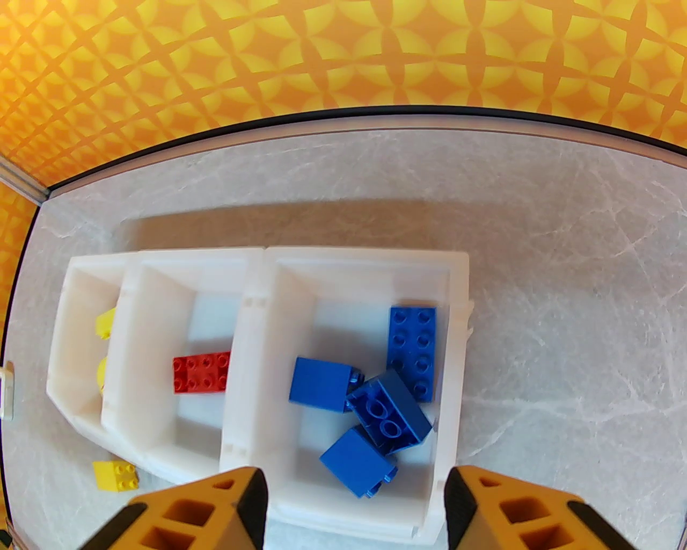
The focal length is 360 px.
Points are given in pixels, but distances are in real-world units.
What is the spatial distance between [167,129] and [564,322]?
49.2 cm

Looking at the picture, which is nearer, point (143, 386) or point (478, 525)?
point (478, 525)

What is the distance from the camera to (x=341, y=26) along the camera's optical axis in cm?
24.5

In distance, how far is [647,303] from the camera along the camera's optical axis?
0.216 metres

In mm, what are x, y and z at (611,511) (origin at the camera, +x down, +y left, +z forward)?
(169, -208, 177)

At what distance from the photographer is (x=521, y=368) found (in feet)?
0.765

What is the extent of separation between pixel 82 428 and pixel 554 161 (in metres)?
0.523

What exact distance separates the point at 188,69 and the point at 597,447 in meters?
0.513

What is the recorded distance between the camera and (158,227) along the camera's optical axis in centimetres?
35.9

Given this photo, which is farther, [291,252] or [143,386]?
[143,386]

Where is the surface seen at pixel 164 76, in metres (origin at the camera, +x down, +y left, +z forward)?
(-0.243, 0.203, 0.300)

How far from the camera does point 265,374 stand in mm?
203

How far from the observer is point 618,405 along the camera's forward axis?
0.203 meters

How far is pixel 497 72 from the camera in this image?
0.867ft

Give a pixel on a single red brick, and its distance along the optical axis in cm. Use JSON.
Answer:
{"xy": [202, 371], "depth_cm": 26.7}

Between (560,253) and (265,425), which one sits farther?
(560,253)

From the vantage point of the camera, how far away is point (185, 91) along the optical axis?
32.8 centimetres

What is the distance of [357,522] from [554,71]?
398 mm
